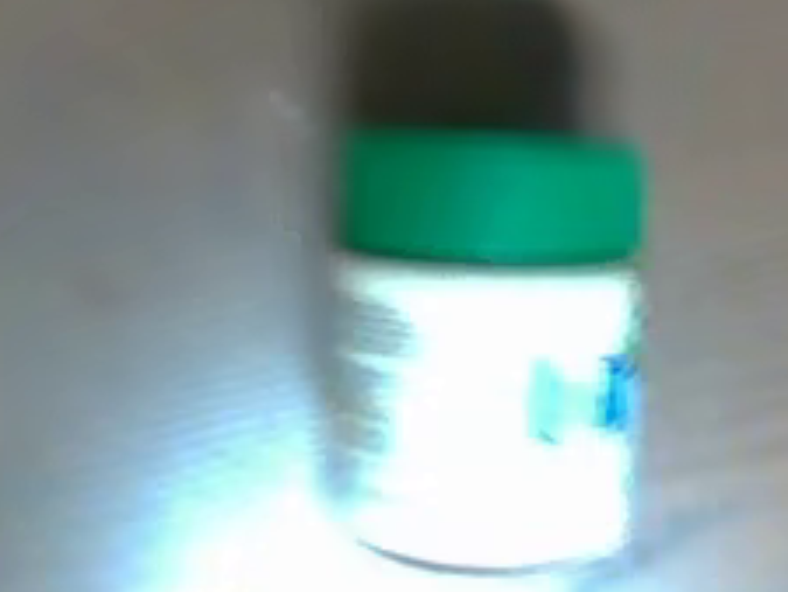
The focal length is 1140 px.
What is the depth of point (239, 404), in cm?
27.3
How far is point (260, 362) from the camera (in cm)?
27.4
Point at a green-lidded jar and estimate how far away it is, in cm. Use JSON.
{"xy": [488, 215], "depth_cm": 22.1}
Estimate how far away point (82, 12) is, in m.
0.264
